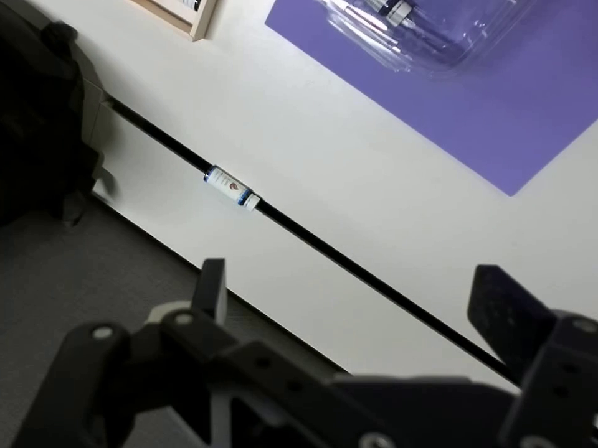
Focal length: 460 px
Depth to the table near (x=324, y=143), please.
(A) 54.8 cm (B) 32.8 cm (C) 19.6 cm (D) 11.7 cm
A
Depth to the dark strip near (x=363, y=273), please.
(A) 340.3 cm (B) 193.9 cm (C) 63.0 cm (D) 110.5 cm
C
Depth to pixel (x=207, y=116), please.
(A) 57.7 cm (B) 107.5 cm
A
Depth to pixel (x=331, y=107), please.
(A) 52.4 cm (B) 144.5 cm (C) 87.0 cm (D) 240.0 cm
A
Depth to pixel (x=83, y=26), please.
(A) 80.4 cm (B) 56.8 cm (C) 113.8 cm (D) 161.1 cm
B
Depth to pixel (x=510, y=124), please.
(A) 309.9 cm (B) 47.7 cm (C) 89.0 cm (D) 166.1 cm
B
